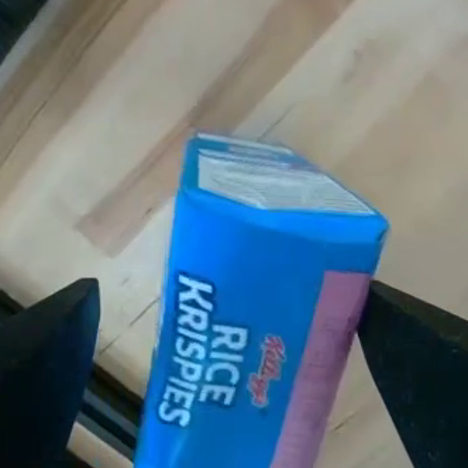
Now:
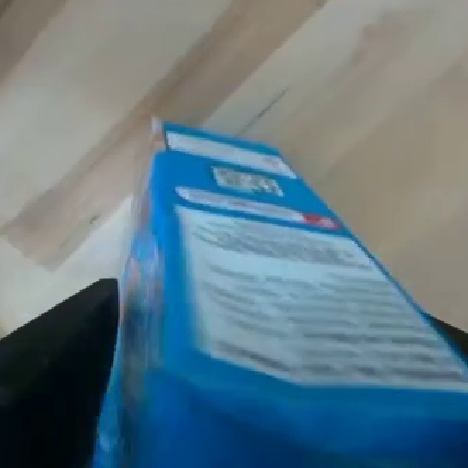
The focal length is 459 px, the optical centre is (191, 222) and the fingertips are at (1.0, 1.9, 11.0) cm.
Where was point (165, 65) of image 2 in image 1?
[203, 85]
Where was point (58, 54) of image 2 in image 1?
[122, 83]
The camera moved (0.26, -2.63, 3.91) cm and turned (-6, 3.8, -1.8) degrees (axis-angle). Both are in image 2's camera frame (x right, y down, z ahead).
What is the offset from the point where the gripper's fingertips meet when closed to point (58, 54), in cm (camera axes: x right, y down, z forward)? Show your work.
In image 1: (122, 83)
Lens distortion: small
With the camera's turn undone = (122, 83) rotated by (6, -3.8, 1.8) degrees = (93, 24)
Disparity in x = 93 − 58 = 35 px
Pixels from centre = 93 − 191 = -98 px
Depth = (focal length × move right − pixels from centre × move ahead) / disparity = (459 × 0.26 − (-98) × 3.91) / 35 = (119.34 − (-383.18)) / 35 = 502.52 / 35 = 14.4 cm
Right of the camera = (x − centre x) × depth / focal length = (58 − 191) × 14.4 / 459 = -4.2 cm
Down from the camera = (y − centre y) × depth / focal length = (54 − 222) × 14.4 / 459 = -5.3 cm
From the fingertips = (right, down, depth) − fingertips = (-4.2, -5.3, 14.4) − (1.0, 1.9, 11.0) = (-5.2, -7.2, 3.4) cm
Between the fingers? no
